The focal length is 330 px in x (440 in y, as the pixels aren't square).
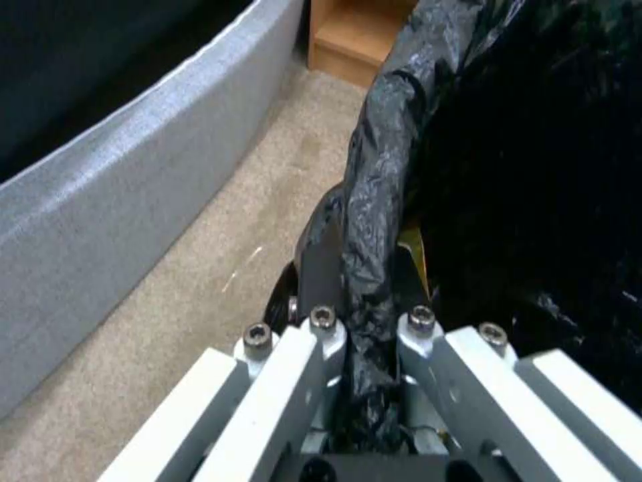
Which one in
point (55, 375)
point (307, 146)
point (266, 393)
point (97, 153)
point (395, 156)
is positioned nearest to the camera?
point (266, 393)

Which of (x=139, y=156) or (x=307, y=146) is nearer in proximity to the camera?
(x=139, y=156)

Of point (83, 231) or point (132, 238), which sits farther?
point (132, 238)

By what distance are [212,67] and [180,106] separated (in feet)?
0.252

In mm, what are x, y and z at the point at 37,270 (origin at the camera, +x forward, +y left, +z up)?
(333, 292, -23)

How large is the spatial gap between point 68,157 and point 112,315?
0.184 m

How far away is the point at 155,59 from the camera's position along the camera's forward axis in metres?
0.406

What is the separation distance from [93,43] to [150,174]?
0.398 feet

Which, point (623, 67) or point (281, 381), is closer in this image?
point (281, 381)

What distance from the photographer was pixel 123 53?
1.199 feet

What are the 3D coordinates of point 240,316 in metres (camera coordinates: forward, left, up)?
(0.473, 0.116, -0.083)

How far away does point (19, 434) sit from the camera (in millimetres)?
371

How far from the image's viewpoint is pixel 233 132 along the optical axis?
1.800 ft

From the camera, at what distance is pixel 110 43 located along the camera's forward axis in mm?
348

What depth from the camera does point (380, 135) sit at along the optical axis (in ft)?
0.382

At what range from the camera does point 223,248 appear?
0.529m

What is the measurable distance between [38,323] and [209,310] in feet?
0.625

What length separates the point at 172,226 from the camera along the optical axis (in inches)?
19.44

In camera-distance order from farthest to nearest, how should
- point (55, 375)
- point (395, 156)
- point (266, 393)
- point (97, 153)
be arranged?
1. point (55, 375)
2. point (97, 153)
3. point (395, 156)
4. point (266, 393)

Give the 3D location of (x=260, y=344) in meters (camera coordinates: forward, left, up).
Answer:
(0.091, 0.017, -0.022)

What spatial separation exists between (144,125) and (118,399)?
25.4 centimetres

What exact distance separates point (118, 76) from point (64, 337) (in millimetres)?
245

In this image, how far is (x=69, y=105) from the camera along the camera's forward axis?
33.2cm
